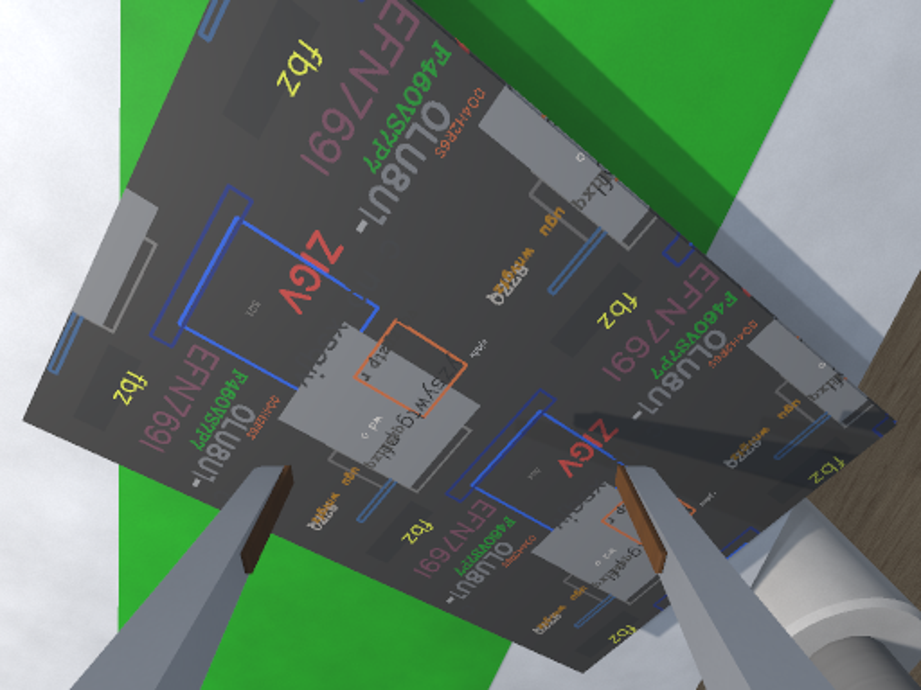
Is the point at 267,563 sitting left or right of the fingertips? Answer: left
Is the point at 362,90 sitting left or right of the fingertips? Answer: left
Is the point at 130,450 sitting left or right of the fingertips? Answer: left
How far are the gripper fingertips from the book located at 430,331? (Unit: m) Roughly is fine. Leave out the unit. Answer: 0.05
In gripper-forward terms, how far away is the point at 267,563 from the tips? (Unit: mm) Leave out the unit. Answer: 83
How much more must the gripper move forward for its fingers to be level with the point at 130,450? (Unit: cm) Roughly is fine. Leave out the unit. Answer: 5
